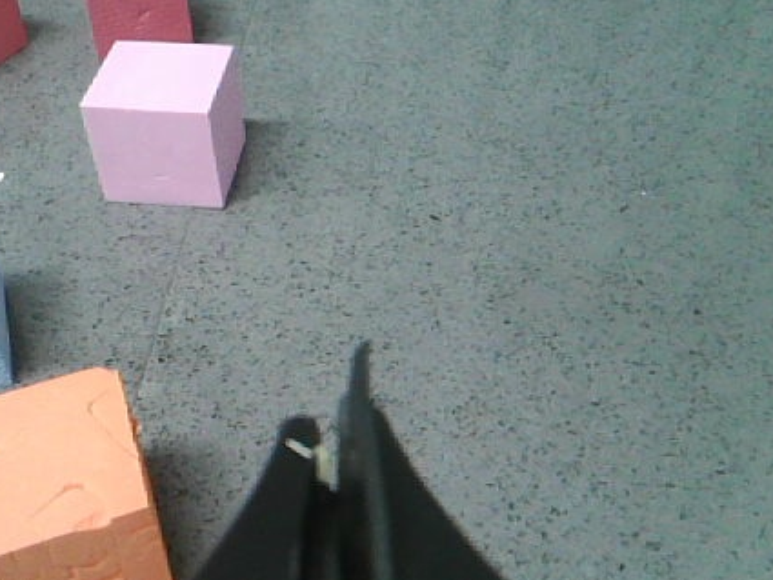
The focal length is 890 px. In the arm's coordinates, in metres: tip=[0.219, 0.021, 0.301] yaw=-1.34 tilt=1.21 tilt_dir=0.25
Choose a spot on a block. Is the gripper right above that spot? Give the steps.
Block: at (40, 504)
Going straight down, the gripper lands: below the image
Gap right in the image ~ -0.097 m
Gap up in the image ~ 0.084 m
Image right, in the arm's axes = (cos(yaw), sin(yaw)) = (cos(-1.34), sin(-1.34)) = (0.229, -0.973)
Image up, in the arm's axes = (-sin(yaw), cos(yaw)) = (0.973, 0.229)
Move = gap right * image right + gap up * image up = -0.097 * (0.229, -0.973) + 0.084 * (0.973, 0.229) = (0.060, 0.114) m
Target = tip + move = (0.219, 0.021) + (0.060, 0.114) = (0.279, 0.135) m
Length of the move = sqrt(0.060**2 + 0.114**2) = 0.129 m
Lined up (within 0.02 m)? 0.129 >= 0.02, so no
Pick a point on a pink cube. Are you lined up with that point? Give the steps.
Pink cube: at (162, 104)
Going straight down, the gripper lands: below the image
Gap right in the image ~ -0.086 m
Gap up in the image ~ 0.293 m
Image right, in the arm's axes = (cos(yaw), sin(yaw)) = (cos(-1.34), sin(-1.34)) = (0.229, -0.973)
Image up, in the arm's axes = (-sin(yaw), cos(yaw)) = (0.973, 0.229)
Move = gap right * image right + gap up * image up = -0.086 * (0.229, -0.973) + 0.293 * (0.973, 0.229) = (0.265, 0.151) m
Target = tip + move = (0.219, 0.021) + (0.265, 0.151) = (0.484, 0.172) m
Length of the move = sqrt(0.265**2 + 0.151**2) = 0.305 m
Lined up (within 0.02 m)? 0.305 >= 0.02, so no
